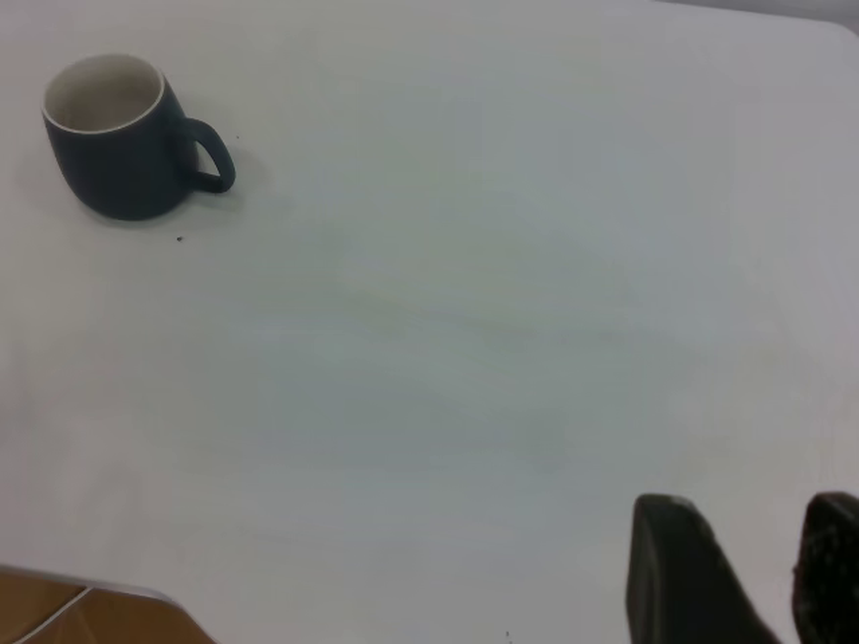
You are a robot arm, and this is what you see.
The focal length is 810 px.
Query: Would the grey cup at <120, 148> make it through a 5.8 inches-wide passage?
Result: Yes.
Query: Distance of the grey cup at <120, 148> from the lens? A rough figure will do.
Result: I'd estimate 51 centimetres.
